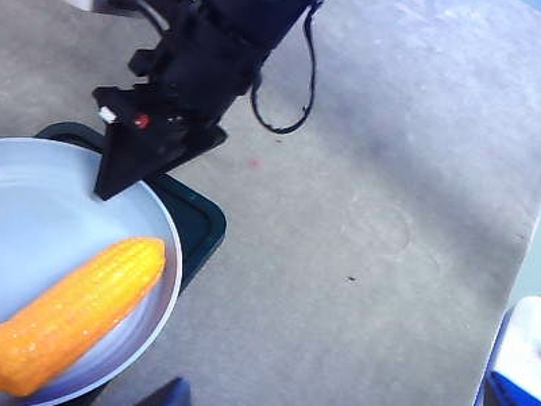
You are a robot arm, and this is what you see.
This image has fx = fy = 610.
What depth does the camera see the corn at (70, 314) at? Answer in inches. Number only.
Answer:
15.3
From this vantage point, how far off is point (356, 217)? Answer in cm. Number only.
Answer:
54.0
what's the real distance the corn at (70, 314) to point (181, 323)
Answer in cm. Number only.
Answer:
8.4
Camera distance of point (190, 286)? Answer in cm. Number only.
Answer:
46.7
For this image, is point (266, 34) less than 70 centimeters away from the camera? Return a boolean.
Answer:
true
